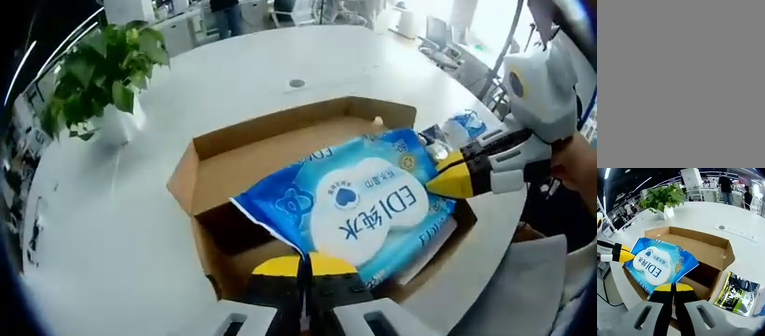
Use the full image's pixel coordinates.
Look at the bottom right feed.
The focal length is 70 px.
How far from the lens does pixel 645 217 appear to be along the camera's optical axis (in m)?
0.86

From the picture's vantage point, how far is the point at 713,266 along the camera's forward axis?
153 mm

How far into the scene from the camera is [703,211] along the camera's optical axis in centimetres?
54.4

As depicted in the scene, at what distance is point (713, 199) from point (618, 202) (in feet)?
21.47

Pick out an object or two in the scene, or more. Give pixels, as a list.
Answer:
- black packet (737, 293)

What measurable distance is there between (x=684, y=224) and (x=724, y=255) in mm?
335

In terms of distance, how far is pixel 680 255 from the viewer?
0.455 feet

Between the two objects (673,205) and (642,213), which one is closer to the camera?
(673,205)

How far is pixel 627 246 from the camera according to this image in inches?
18.77

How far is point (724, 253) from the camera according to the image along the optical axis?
0.22 m

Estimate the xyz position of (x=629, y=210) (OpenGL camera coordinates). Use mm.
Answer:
(-3600, 2994, -3678)

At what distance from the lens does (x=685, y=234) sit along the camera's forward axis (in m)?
0.34

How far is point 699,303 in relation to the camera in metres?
0.06

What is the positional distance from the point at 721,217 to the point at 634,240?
0.68 meters

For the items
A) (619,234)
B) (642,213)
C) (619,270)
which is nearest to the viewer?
(619,270)

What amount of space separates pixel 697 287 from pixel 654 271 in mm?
146

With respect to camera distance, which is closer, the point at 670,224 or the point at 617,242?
the point at 670,224

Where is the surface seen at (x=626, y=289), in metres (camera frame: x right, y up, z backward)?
(-0.247, -0.178, -0.237)
